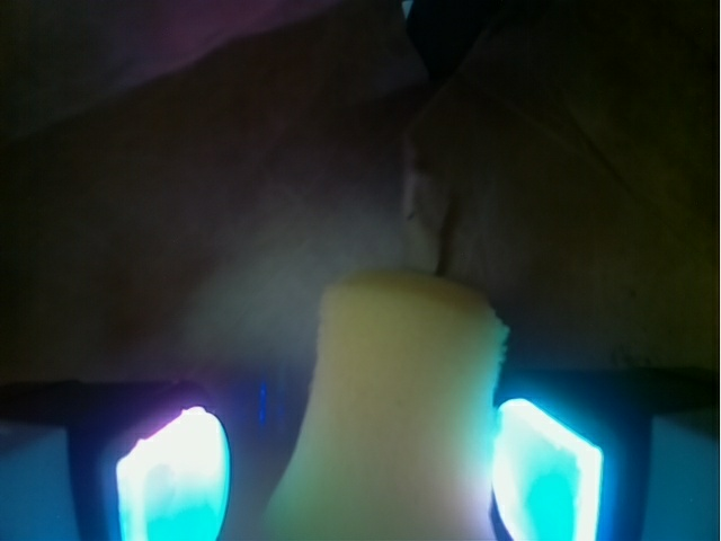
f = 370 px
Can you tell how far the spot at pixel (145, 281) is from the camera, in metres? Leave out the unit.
0.094
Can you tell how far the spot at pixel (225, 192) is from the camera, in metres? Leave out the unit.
0.093
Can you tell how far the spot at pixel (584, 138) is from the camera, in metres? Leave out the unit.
0.084
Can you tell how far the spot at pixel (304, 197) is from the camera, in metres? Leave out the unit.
0.092
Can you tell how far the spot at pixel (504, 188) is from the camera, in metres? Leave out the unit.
0.085
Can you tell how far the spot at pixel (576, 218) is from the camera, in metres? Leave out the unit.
0.082
